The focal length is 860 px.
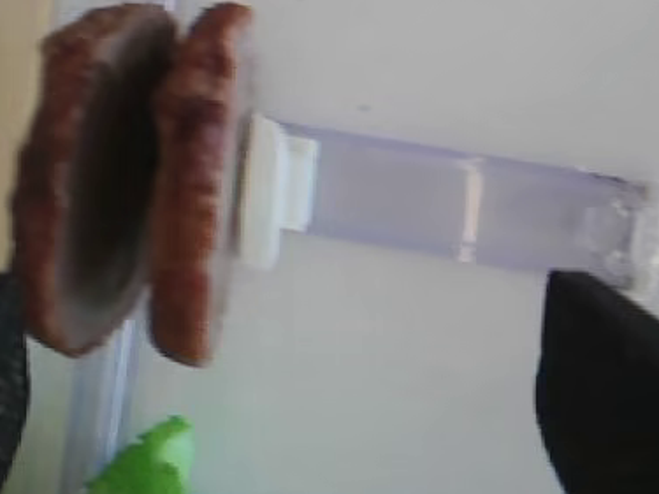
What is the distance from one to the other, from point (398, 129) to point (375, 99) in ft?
0.04

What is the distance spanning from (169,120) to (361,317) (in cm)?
12.1

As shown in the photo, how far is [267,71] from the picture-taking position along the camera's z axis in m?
0.26

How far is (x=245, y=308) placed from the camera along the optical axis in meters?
0.27

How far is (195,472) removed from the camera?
283 millimetres

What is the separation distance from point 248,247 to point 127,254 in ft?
0.10

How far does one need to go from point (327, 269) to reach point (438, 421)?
59 millimetres

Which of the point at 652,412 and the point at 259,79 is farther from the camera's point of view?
the point at 259,79

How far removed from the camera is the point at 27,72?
26.0 cm

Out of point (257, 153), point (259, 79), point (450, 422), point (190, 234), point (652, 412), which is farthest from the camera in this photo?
point (450, 422)

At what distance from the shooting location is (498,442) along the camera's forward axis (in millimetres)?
283

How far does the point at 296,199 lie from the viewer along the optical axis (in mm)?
229

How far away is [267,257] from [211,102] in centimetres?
5.6

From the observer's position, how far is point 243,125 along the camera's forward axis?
0.664ft

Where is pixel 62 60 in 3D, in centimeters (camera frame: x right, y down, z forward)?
(-5.6, -3.9, 17.6)

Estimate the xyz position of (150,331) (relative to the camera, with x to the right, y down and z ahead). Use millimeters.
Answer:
(-40, 19, 194)

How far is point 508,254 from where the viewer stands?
273 mm

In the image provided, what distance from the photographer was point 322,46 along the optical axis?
0.856 ft

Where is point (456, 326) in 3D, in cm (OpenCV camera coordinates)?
(4.0, 2.4, 27.7)

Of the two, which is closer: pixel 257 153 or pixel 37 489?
pixel 257 153

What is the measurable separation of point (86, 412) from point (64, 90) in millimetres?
137

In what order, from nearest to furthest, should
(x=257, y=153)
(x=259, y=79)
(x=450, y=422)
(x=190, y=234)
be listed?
(x=190, y=234)
(x=257, y=153)
(x=259, y=79)
(x=450, y=422)

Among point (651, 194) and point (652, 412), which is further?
point (651, 194)
